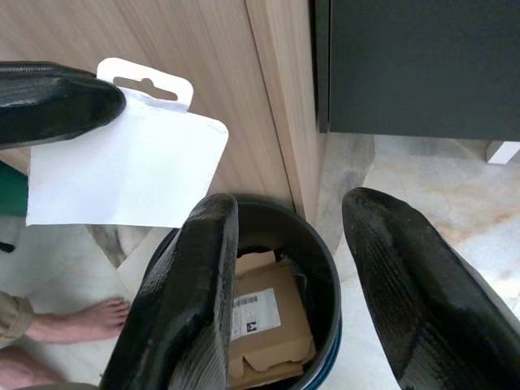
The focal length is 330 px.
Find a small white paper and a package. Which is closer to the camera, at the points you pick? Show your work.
Small white paper: pixel (141, 170), depth ≈ 20.5 cm
Package: pixel (271, 336), depth ≈ 49.5 cm
Compare the depths: 20.5 < 49.5
Closer: small white paper
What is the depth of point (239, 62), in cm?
29.5
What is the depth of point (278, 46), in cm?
28.0
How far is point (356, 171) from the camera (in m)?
0.815
